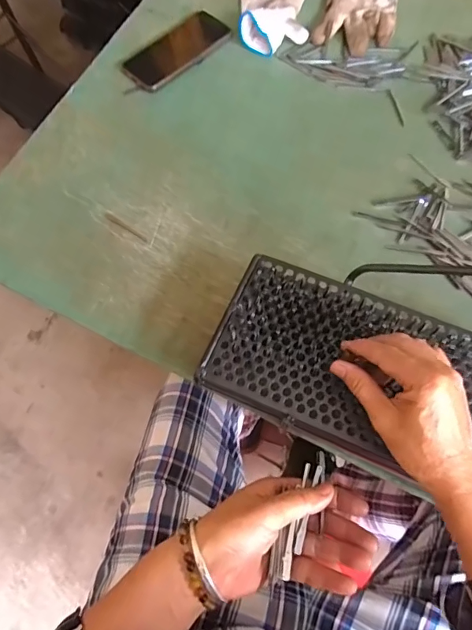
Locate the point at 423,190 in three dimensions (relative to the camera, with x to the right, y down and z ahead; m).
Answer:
(0.235, -0.156, 0.559)

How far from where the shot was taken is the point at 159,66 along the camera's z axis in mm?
658

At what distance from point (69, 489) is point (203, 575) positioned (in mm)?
856

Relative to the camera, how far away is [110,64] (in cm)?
65.7

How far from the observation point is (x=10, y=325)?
1190 millimetres

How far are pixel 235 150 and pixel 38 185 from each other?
26.4cm

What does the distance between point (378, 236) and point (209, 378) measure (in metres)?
0.279

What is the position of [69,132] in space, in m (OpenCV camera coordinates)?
(-0.233, -0.256, 0.624)

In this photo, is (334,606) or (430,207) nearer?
(334,606)

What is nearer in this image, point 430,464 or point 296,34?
point 430,464

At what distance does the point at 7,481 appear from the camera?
1075 millimetres

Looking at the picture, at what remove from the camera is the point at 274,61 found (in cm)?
65.8

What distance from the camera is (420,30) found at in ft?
2.175

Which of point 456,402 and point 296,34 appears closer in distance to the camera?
point 456,402

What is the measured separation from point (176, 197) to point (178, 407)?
269 mm

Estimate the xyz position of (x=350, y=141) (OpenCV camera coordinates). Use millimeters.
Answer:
(152, -230, 594)

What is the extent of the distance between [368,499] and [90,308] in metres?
0.502

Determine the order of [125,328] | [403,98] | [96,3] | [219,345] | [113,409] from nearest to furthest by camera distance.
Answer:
[219,345] < [125,328] < [403,98] < [113,409] < [96,3]

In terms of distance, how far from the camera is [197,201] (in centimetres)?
57.5

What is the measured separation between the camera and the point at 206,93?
65.3 cm

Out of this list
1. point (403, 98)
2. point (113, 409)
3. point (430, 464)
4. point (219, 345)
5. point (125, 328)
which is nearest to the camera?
point (430, 464)

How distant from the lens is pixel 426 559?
48.4 centimetres

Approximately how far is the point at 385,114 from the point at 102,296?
447 mm
